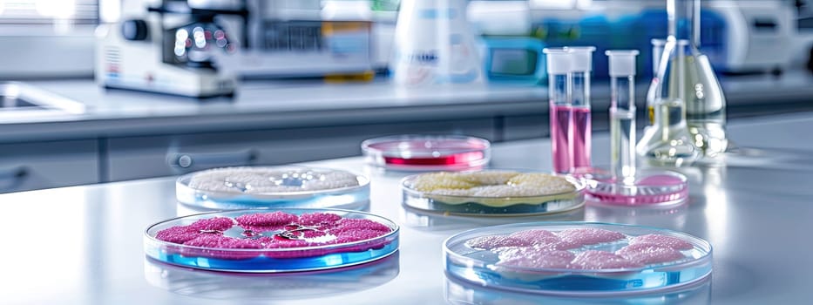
(1) closest to cam between the petri dish located at (577, 259) and the surface at (50, 179)?
Solution: Depth-wise, of the petri dish located at (577, 259) and the surface at (50, 179), the nearer is the petri dish located at (577, 259).
(2) Compute the depth of the test tube with pink liquid located at (580, 106) in camera coordinates. I need it in cm.
Solution: Along the camera's viewing axis, the test tube with pink liquid located at (580, 106) is 76.8 cm out.
(3) Give an estimate of the distance between the petri dish located at (577, 259) and the test tube with pink liquid located at (580, 106). I need it in cm.
Solution: The direct distance between the petri dish located at (577, 259) and the test tube with pink liquid located at (580, 106) works out to 22.1 cm.
(4) how much deeper in the frame is the surface at (64, 146) than the surface at (356, 257)
I need it in cm.
Solution: The surface at (64, 146) sits deeper in the scene than the surface at (356, 257), by 55.7 cm.
(5) What's the camera depth reading for the surface at (227, 256) (cm)?
Solution: From where the picture was taken, the surface at (227, 256) is about 57.2 cm away.
